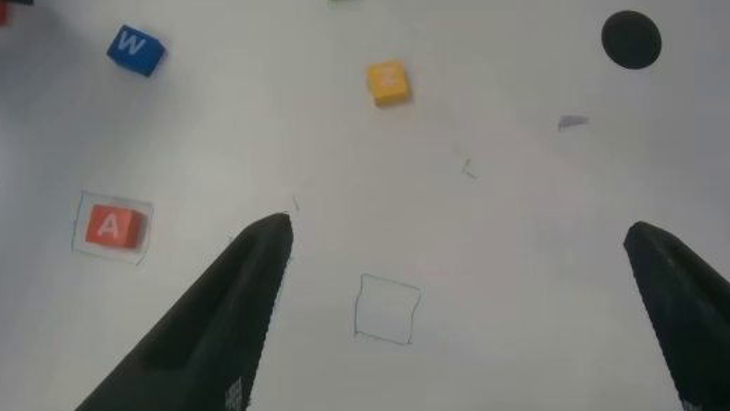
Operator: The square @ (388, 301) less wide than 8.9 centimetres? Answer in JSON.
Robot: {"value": true}
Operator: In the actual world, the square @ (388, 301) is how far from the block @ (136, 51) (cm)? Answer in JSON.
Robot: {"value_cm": 28.6}
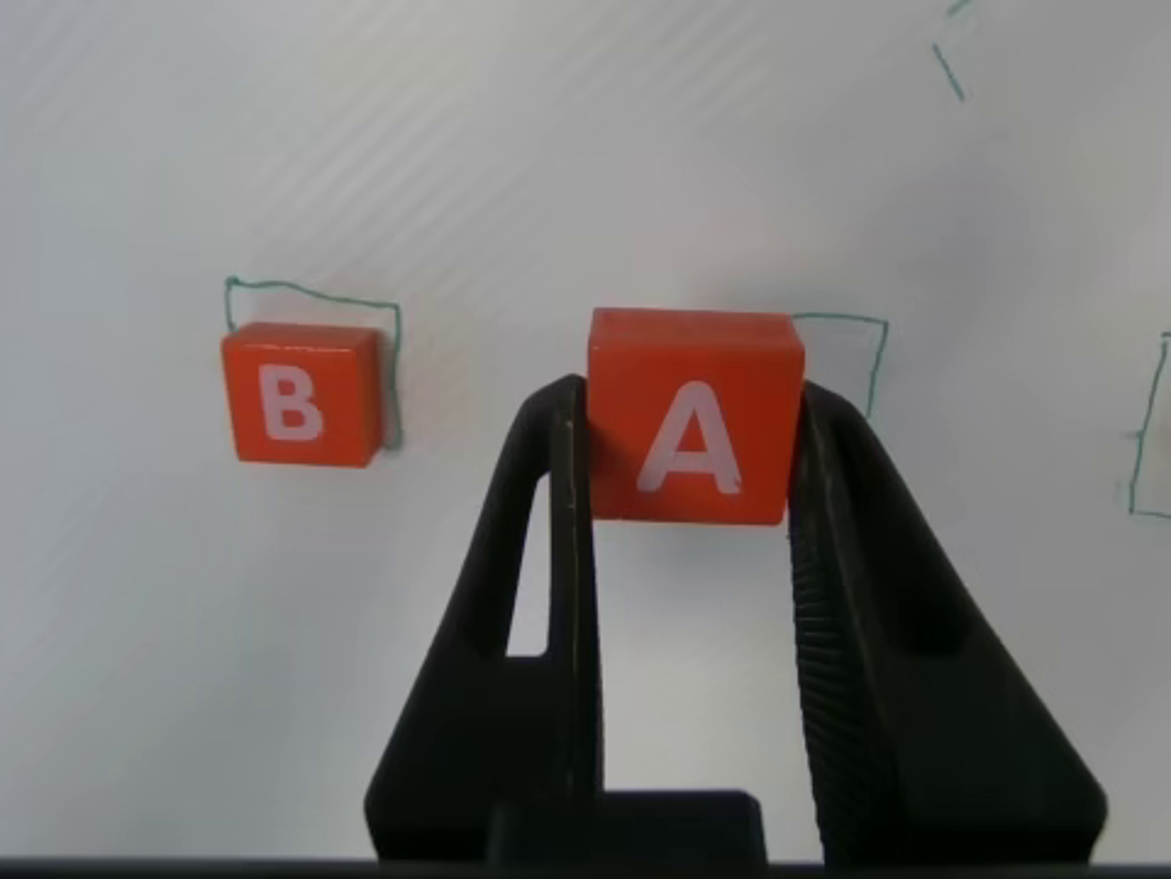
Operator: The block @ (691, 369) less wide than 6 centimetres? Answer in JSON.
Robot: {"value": true}
